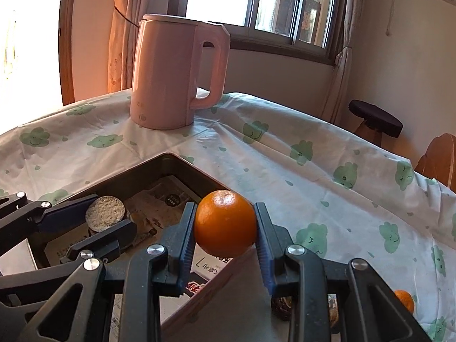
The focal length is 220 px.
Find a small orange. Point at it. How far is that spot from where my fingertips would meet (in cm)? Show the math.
Where the fingertips would meet: at (224, 212), depth ~ 12.9 cm
Small orange: at (225, 219), depth ~ 9.7 cm
Ahead = object depth - fingertip depth = 9.7 - 12.9 = -3.2 cm
Right of the fingertips ~ 0.0 cm
Down from the fingertips ~ -0.6 cm
Straight-line distance = sqrt(ahead**2 + right**2 + down**2) = sqrt((-3.2)**2 + 0.0**2 + (-0.6)**2) = 3.3 cm
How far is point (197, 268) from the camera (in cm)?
18.2
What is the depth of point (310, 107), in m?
2.03
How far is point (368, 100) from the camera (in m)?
1.95
